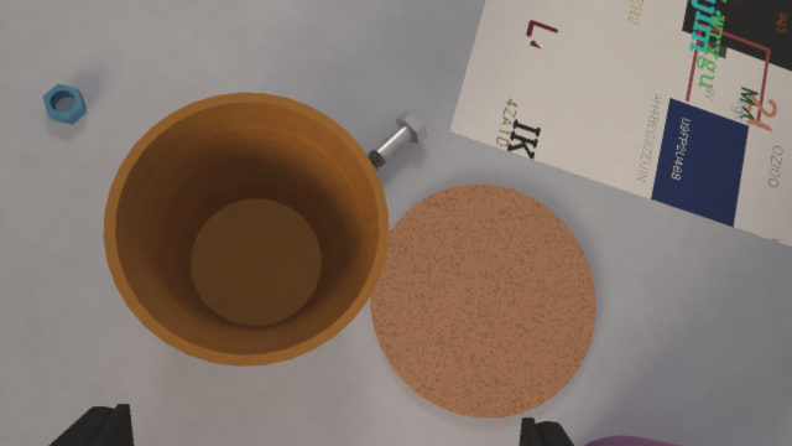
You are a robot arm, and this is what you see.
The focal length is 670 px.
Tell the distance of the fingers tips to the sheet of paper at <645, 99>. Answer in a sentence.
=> The distance separating the sheet of paper from the fingertips is 25.2 centimeters.
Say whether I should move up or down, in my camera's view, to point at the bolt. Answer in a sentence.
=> Pointing the TCP at the bolt means moving it in the image up.
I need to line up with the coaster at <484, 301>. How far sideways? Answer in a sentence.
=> The TCP must translate sideways to align with the coaster, by 4.6 centimeters to the right.
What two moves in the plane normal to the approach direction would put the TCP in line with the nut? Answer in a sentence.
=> The sideways and vertical offset from the gripper's axis to the nut is 12.0 centimeters to the left and 3.3 centimeters up.
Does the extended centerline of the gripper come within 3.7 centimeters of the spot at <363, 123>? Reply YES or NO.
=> YES
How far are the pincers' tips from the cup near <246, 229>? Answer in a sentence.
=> The distance separating the cup near <246, 229> from the fingertips is 16.0 centimeters.
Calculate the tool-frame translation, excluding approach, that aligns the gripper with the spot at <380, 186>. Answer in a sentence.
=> To point right at the spot at <380, 186>, I need to shift 0.6 centimeters to the right and 1.5 centimeters up.
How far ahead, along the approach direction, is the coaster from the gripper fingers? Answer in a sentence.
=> Looking down the gripper's axis, the fingertips are behind the coaster by 15.4 centimeters.
